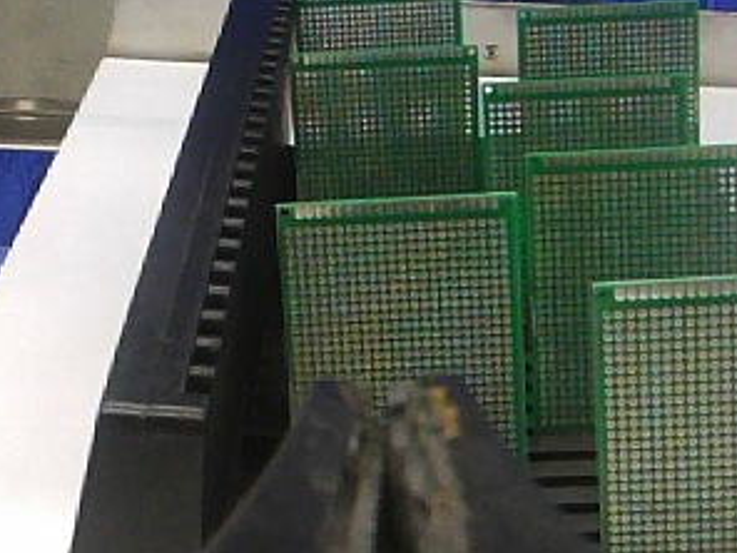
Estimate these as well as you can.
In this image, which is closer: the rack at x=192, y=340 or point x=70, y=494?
The rack at x=192, y=340

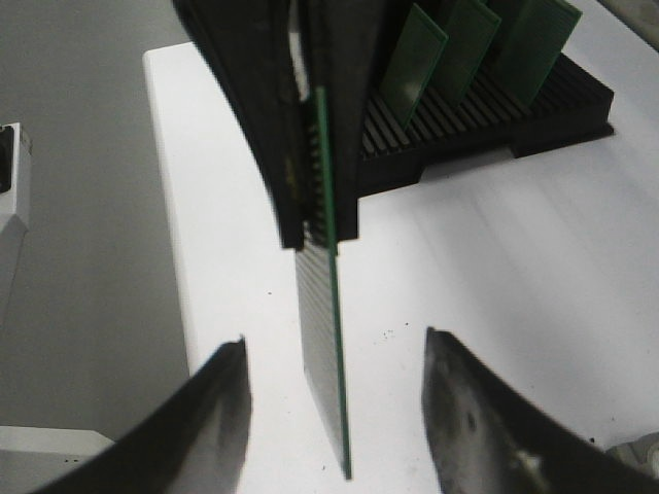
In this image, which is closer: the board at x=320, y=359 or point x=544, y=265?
The board at x=320, y=359

